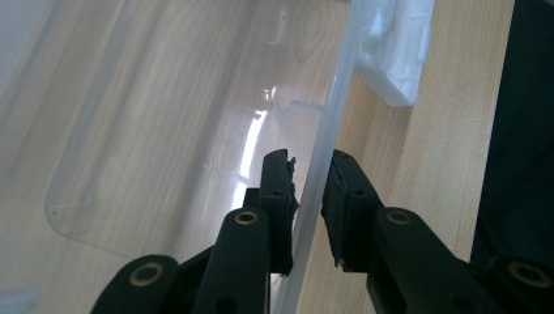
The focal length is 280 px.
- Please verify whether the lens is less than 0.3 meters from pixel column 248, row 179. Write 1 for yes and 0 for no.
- 1
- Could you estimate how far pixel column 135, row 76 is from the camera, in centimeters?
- Approximately 21.3 centimeters.
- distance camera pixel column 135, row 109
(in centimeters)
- Depth: 20.8 centimeters.
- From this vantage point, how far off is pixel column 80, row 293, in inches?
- About 7.3 inches from the camera.
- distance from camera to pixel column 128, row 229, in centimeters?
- Somewhere near 19.1 centimeters.
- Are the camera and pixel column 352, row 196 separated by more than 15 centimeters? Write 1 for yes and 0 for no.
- 0
